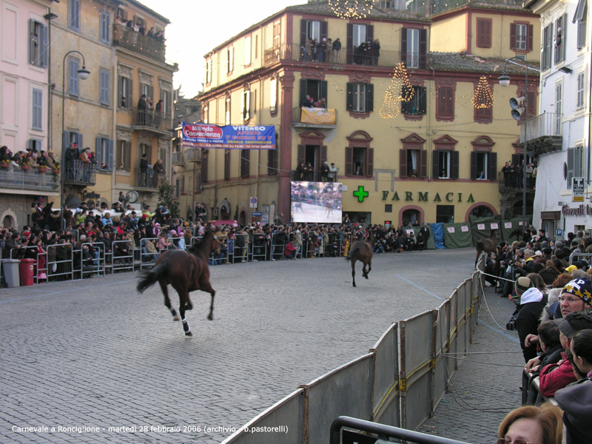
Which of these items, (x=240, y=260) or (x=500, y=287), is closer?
(x=500, y=287)

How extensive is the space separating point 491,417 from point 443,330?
1.22 metres

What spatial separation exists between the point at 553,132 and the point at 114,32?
2372 centimetres

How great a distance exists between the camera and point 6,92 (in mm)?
28516

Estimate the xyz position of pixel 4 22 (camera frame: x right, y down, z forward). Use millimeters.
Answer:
(-12506, -8565, 28203)

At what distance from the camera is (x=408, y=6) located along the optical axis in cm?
6012

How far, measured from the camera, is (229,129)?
3622cm

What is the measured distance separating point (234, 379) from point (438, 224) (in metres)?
36.5

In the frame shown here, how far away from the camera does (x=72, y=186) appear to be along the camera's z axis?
32.0 m

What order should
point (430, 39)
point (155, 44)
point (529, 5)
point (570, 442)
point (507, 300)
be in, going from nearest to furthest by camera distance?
point (570, 442) < point (507, 300) < point (529, 5) < point (155, 44) < point (430, 39)

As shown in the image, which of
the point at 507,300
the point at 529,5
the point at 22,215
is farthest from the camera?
the point at 529,5

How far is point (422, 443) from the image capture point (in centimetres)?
285

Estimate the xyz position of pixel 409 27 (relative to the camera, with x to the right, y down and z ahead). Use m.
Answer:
(7.94, -13.57, 45.88)

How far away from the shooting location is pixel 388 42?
4575 cm

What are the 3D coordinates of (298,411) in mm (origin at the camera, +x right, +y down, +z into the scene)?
(15, 1104, 3836)

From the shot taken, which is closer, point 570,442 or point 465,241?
point 570,442

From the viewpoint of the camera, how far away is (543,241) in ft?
67.4

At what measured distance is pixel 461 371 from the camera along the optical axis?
404 inches

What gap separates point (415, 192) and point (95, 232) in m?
26.8

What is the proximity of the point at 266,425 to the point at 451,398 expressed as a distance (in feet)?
19.4

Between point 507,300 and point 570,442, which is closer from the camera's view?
point 570,442

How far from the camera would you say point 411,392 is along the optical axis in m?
6.84

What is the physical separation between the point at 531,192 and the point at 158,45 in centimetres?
2654
